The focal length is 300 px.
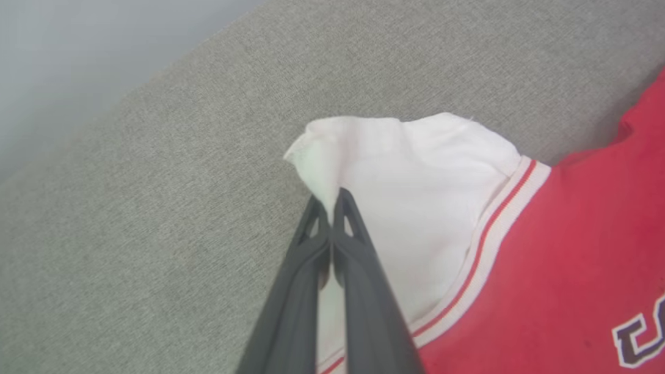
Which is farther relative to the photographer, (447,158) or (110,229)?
(110,229)

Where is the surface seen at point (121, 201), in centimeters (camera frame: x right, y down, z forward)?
(-14.3, 1.0, 20.4)

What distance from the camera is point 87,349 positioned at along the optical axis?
0.182 m

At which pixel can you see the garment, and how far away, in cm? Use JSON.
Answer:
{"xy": [613, 222], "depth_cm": 16.2}

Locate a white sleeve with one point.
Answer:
[405, 167]

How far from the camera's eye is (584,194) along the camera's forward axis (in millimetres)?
162

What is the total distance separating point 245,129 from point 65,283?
0.154 metres

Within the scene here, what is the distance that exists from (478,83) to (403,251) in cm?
12.2

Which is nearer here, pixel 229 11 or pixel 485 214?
pixel 485 214

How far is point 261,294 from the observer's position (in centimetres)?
17.6

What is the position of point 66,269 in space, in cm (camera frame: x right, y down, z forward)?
(-17.4, 5.5, 19.7)

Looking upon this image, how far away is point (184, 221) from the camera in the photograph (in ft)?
0.634

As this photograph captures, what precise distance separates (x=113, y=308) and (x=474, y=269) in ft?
0.709

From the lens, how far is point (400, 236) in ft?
0.523

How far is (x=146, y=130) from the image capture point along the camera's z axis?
0.714ft

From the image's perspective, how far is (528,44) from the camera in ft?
0.631

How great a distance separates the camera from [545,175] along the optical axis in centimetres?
16.6

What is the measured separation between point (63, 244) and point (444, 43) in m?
0.295
